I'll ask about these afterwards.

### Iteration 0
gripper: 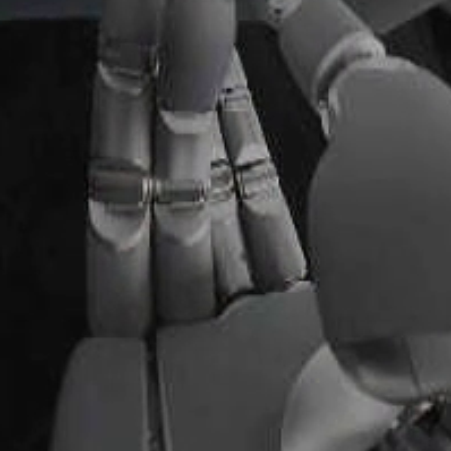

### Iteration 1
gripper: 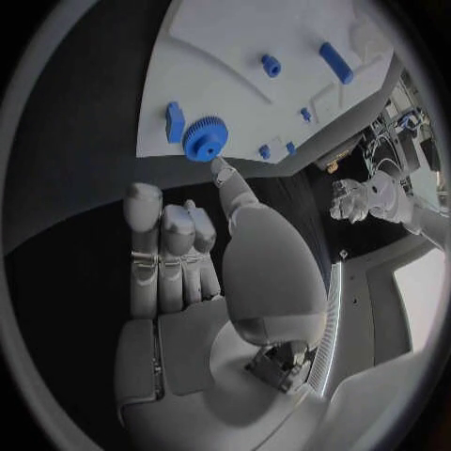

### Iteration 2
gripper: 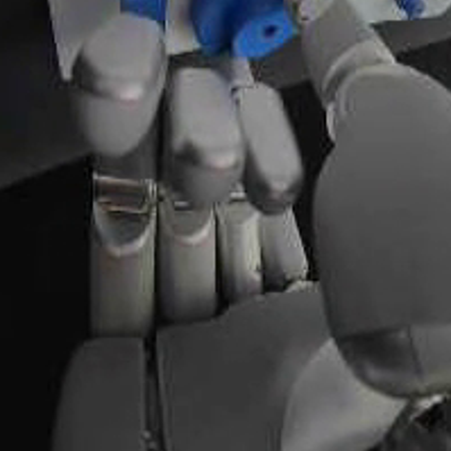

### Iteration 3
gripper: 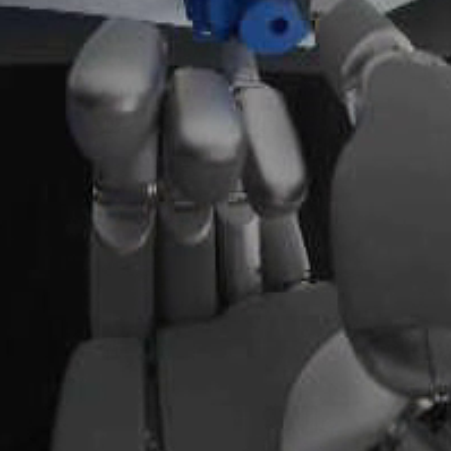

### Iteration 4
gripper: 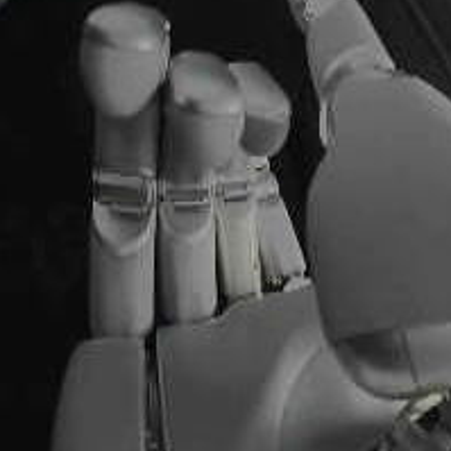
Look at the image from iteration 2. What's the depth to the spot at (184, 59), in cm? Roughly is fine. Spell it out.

sixteen centimetres

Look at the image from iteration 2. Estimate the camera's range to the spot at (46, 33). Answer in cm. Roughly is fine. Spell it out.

eleven centimetres


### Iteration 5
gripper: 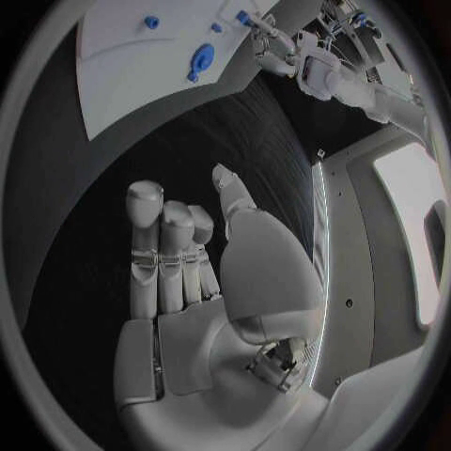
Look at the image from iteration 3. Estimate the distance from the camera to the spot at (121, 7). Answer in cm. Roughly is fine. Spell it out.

fourteen centimetres

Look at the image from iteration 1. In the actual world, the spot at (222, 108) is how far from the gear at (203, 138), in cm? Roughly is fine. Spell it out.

four centimetres

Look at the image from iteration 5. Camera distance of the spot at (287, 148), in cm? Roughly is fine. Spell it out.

one hundred sixty-two centimetres

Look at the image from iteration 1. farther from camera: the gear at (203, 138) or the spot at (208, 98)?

the gear at (203, 138)

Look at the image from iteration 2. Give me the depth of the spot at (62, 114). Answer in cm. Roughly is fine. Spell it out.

sixteen centimetres

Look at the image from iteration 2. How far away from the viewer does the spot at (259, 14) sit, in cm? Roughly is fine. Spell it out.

eleven centimetres

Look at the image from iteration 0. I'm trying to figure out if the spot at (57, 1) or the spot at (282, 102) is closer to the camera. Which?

the spot at (57, 1)

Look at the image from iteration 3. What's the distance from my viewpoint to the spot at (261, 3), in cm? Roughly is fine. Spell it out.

eleven centimetres

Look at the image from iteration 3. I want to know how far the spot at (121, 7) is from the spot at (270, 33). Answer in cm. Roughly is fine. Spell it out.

eight centimetres

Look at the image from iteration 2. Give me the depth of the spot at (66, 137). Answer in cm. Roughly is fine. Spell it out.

nineteen centimetres

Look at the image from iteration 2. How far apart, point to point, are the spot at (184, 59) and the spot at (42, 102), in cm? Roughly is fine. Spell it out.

eight centimetres

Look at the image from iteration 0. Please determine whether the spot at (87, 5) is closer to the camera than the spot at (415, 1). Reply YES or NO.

YES

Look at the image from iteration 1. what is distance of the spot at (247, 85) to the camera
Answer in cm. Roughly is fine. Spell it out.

ten centimetres

